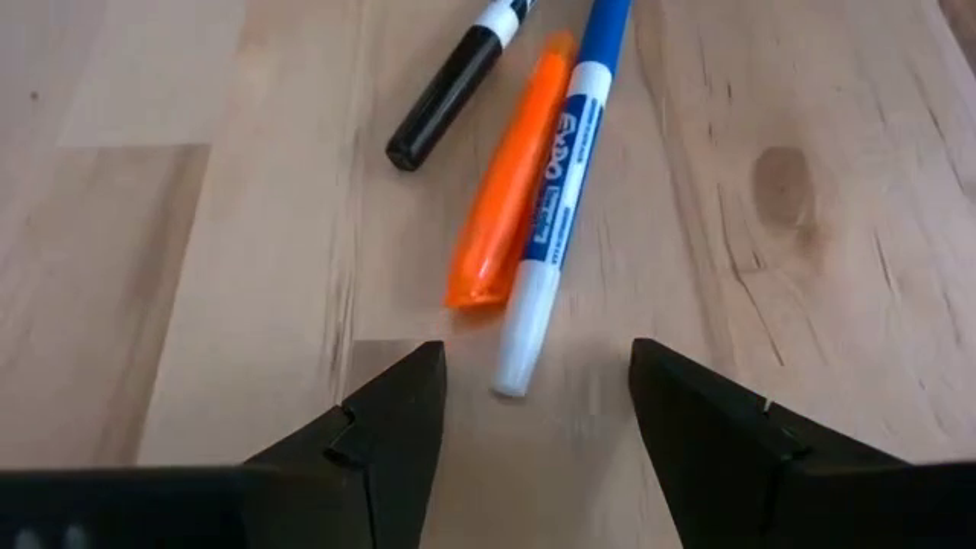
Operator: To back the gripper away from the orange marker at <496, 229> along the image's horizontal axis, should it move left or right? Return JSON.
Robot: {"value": "right"}
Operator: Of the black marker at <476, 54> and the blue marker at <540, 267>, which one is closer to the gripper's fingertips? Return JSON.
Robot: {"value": "blue marker"}
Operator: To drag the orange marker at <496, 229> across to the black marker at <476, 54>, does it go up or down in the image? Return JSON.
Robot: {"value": "up"}
